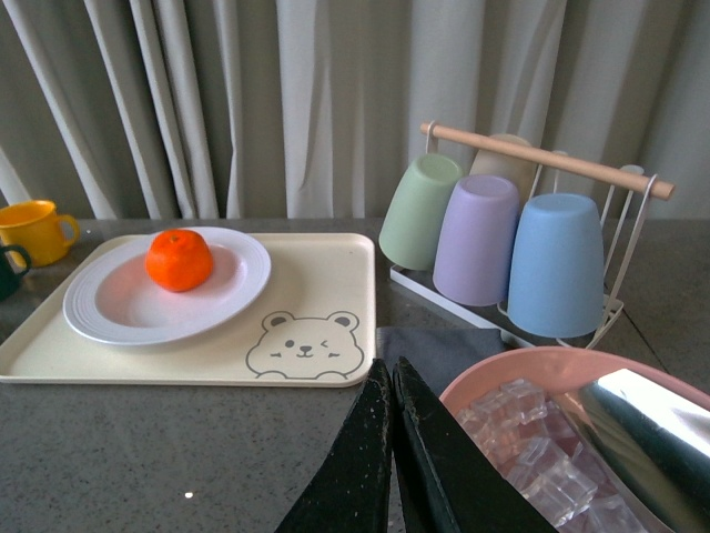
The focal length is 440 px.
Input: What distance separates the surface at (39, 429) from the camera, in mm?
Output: approximately 368 millimetres
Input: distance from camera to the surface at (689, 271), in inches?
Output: approximately 21.9 inches
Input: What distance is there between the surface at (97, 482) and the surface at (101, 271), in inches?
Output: approximately 10.4 inches
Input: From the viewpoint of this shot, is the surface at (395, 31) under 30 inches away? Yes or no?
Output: yes
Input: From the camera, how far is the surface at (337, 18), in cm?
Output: approximately 52.2 centimetres
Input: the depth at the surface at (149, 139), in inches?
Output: approximately 24.7 inches
